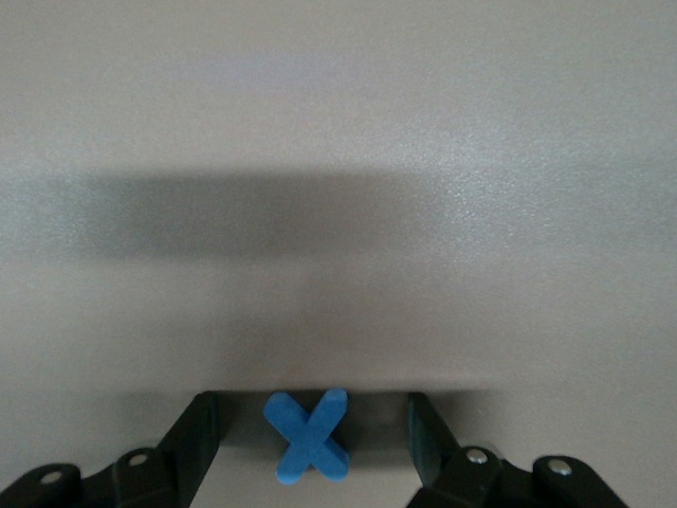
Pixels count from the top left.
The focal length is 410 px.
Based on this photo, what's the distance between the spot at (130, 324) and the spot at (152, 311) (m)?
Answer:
0.010
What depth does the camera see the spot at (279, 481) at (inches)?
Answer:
5.8
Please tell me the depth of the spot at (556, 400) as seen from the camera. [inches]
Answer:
5.6
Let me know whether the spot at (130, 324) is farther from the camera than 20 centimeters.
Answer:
No.
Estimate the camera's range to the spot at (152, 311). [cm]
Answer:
14.2
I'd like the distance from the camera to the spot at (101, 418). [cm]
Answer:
14.8
